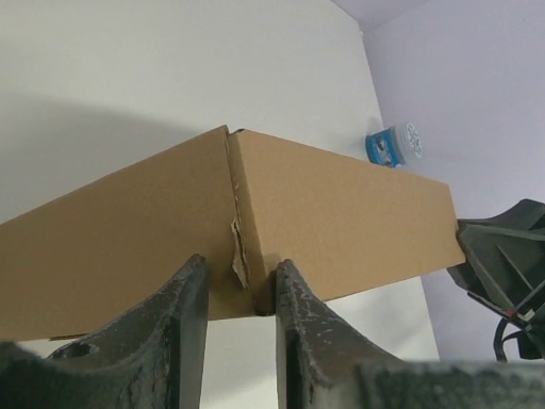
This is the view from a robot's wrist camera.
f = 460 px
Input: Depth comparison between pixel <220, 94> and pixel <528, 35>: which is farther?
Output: Pixel <528, 35>.
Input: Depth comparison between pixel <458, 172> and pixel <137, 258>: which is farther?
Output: Pixel <458, 172>.
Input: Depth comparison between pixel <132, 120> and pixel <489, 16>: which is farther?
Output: Pixel <489, 16>.
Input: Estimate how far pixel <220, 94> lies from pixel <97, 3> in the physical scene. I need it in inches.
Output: 5.5 in.
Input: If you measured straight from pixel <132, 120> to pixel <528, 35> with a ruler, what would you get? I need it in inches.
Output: 27.6 in.
